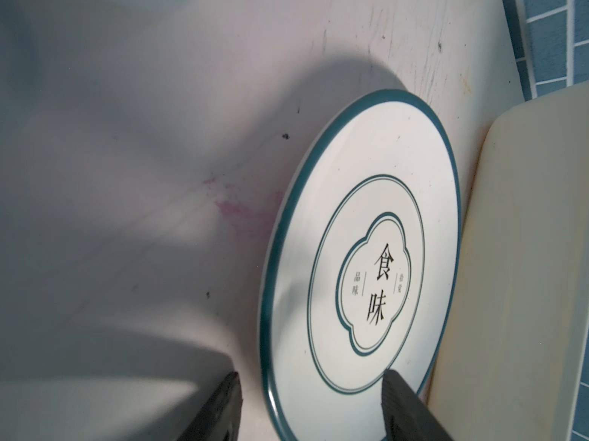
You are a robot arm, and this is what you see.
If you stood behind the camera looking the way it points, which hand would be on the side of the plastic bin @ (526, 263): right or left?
right

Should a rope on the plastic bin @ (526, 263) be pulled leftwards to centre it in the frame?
yes

